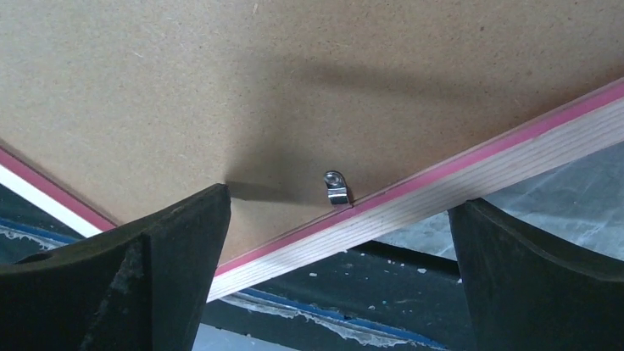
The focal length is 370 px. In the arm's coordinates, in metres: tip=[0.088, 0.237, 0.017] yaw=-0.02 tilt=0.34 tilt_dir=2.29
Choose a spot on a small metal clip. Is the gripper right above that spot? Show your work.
Small metal clip: pixel (337, 190)
Where the gripper would land: (336, 192)
Error right in the image ≈ 0.001 m
Error up in the image ≈ 0.004 m
Image right, in the arm's axes = (cos(yaw), sin(yaw)) = (cos(-0.02), sin(-0.02)) = (1.000, -0.020)
Image up, in the arm's axes = (-sin(yaw), cos(yaw)) = (0.020, 1.000)
Move = error right * image right + error up * image up = 0.001 * (1.000, -0.020) + 0.004 * (0.020, 1.000) = (0.001, 0.004) m
Goal = tip + move = (0.088, 0.237) + (0.001, 0.004) = (0.089, 0.241) m
Distance to move = sqrt(0.001^2 + 0.004^2) = 0.004 m
Lined up (within 0.02 m)? 0.004 < 0.02, so yes
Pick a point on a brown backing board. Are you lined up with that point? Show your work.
Brown backing board: pixel (197, 66)
Where the gripper would land: (336, 192)
Error right in the image ≈ -0.046 m
Error up in the image ≈ 0.051 m
Image right, in the arm's axes = (cos(yaw), sin(yaw)) = (cos(-0.02), sin(-0.02)) = (1.000, -0.020)
Image up, in the arm's axes = (-sin(yaw), cos(yaw)) = (0.020, 1.000)
Move = error right * image right + error up * image up = -0.046 * (1.000, -0.020) + 0.051 * (0.020, 1.000) = (-0.045, 0.052) m
Goal = tip + move = (0.088, 0.237) + (-0.045, 0.052) = (0.043, 0.289) m
Distance to move = sqrt((-0.045)^2 + 0.052^2) = 0.069 m
Lined up (within 0.02 m)? 0.069 >= 0.02, so no
